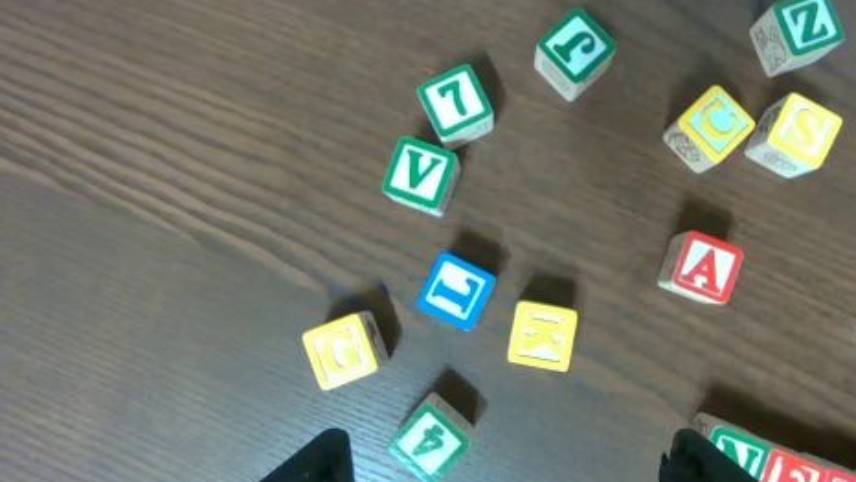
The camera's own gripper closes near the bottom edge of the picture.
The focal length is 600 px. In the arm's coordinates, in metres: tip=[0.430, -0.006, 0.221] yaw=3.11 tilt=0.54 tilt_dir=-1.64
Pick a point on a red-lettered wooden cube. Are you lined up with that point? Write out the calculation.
Red-lettered wooden cube: at (702, 262)
Spot straight below the gripper: (490, 349)
Gap right in the image ≈ 0.104 m
Gap up in the image ≈ 0.046 m
Image right, in the arm's axes = (cos(yaw), sin(yaw)) = (cos(3.11), sin(3.11)) = (-1.000, 0.032)
Image up, in the arm's axes = (-sin(yaw), cos(yaw)) = (-0.032, -1.000)
Move = gap right * image right + gap up * image up = 0.104 * (-1.000, 0.032) + 0.046 * (-0.032, -1.000) = (-0.105, -0.043) m
Target = tip + move = (0.430, -0.006) + (-0.105, -0.043) = (0.325, -0.049) m
Length of the move = sqrt((-0.105)^2 + (-0.043)^2) = 0.113 m
Lined up (within 0.02 m)? 0.113 >= 0.02, so no
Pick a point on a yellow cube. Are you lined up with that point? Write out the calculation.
Yellow cube: at (539, 346)
Spot straight below the gripper: (490, 349)
Gap right in the image ≈ 0.023 m
Gap up in the image ≈ 0.004 m
Image right, in the arm's axes = (cos(yaw), sin(yaw)) = (cos(3.11), sin(3.11)) = (-1.000, 0.032)
Image up, in the arm's axes = (-sin(yaw), cos(yaw)) = (-0.032, -1.000)
Move = gap right * image right + gap up * image up = 0.023 * (-1.000, 0.032) + 0.004 * (-0.032, -1.000) = (-0.023, -0.003) m
Target = tip + move = (0.430, -0.006) + (-0.023, -0.003) = (0.407, -0.009) m
Length of the move = sqrt((-0.023)^2 + (-0.003)^2) = 0.023 m
Lined up (within 0.02 m)? 0.023 >= 0.02, so no
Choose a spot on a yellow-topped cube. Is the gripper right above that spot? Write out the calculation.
Yellow-topped cube: at (790, 142)
Spot straight below the gripper: (490, 349)
Gap right in the image ≈ 0.149 m
Gap up in the image ≈ 0.107 m
Image right, in the arm's axes = (cos(yaw), sin(yaw)) = (cos(3.11), sin(3.11)) = (-1.000, 0.032)
Image up, in the arm's axes = (-sin(yaw), cos(yaw)) = (-0.032, -1.000)
Move = gap right * image right + gap up * image up = 0.149 * (-1.000, 0.032) + 0.107 * (-0.032, -1.000) = (-0.152, -0.102) m
Target = tip + move = (0.430, -0.006) + (-0.152, -0.102) = (0.278, -0.108) m
Length of the move = sqrt((-0.152)^2 + (-0.102)^2) = 0.183 m
Lined up (within 0.02 m)? 0.183 >= 0.02, so no
